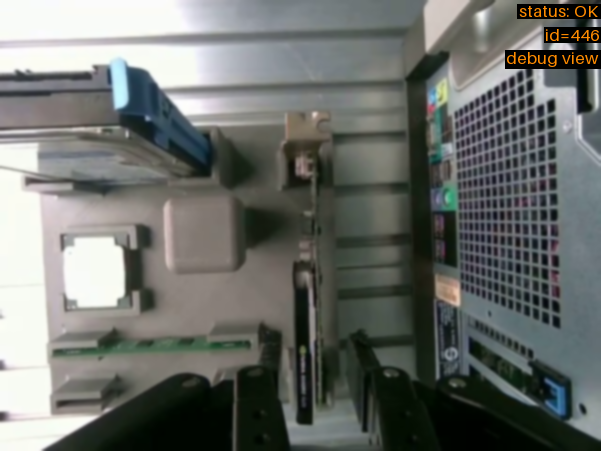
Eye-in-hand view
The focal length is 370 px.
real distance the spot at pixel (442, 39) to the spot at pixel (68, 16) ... 10.7 in.
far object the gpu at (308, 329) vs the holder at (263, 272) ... The holder.
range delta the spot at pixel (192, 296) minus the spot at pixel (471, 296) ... 2.4 in.
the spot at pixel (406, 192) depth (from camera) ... 11.2 in.
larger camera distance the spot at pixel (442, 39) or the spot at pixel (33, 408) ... The spot at pixel (33, 408).
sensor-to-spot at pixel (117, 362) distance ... 10.8 in.
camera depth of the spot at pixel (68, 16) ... 10.9 in.
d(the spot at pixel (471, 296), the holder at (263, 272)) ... 5.7 in.
